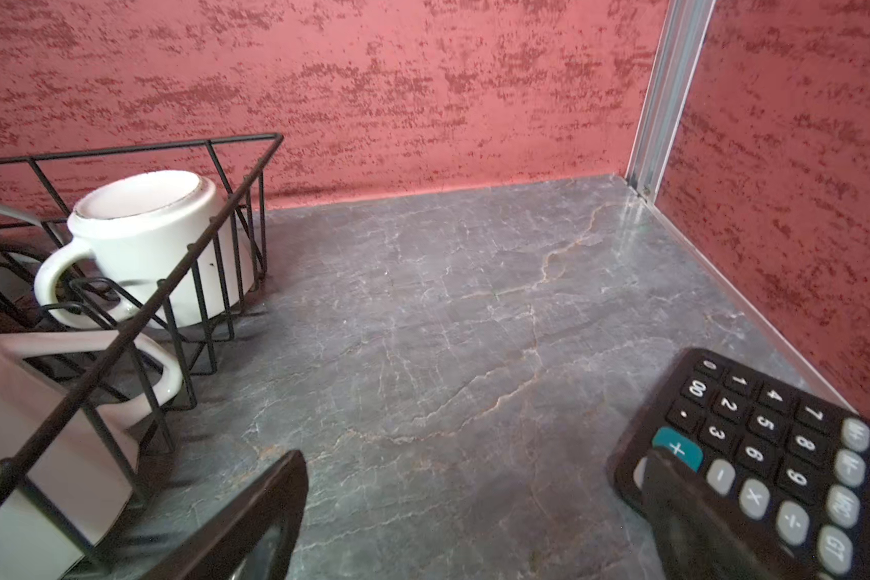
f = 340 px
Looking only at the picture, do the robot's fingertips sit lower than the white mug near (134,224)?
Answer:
yes
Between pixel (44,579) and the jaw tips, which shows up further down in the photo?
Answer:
pixel (44,579)
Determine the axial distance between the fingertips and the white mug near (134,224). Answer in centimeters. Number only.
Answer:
14.0
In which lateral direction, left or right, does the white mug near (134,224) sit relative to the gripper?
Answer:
left
